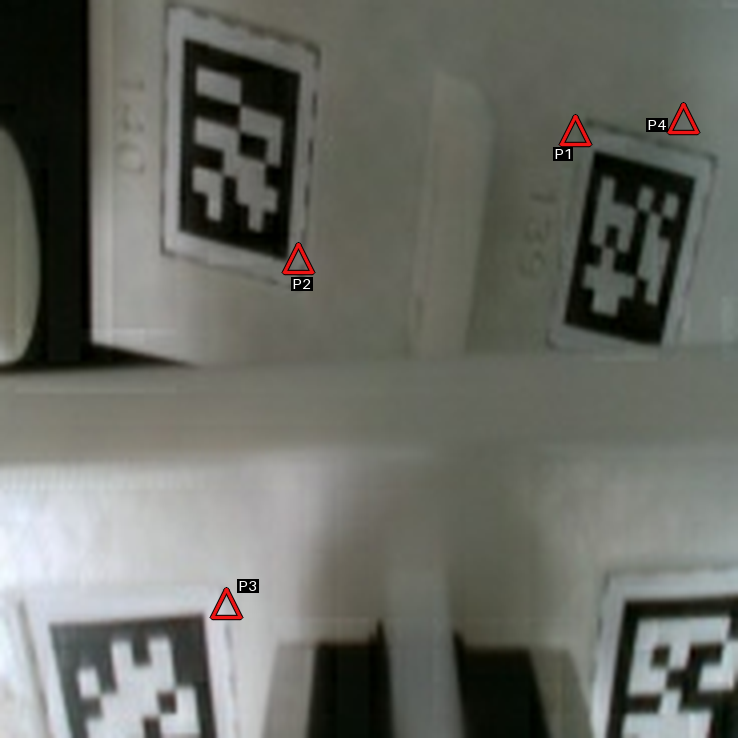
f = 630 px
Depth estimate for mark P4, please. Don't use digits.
Eleven centimetres
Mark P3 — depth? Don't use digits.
Eight centimetres
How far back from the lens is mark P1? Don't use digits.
Eleven centimetres
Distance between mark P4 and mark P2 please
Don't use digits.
Seven centimetres
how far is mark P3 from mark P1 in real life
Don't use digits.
Eight centimetres
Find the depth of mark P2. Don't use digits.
Twelve centimetres
